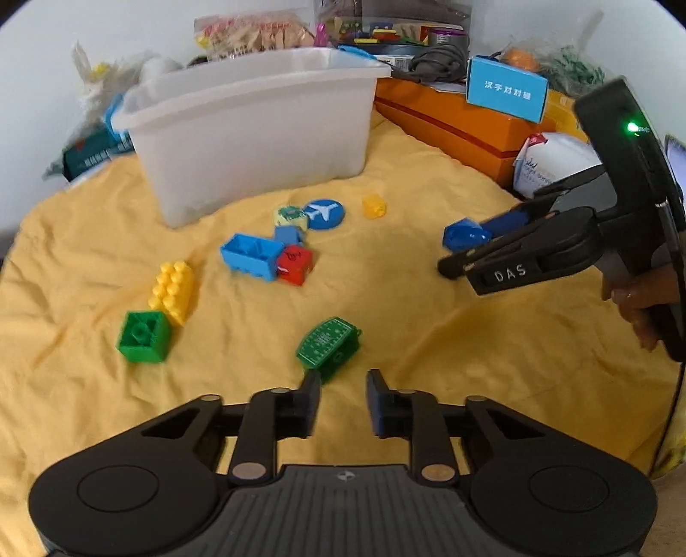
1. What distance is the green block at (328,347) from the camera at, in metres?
0.175 m.
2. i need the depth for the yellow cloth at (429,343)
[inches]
Looks like 7.7 in.
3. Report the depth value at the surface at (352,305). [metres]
It's about 0.221 m away.
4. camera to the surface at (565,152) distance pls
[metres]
The depth is 0.265 m.
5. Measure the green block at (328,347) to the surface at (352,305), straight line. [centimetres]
The distance is about 5.3 cm.
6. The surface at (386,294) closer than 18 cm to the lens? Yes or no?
No
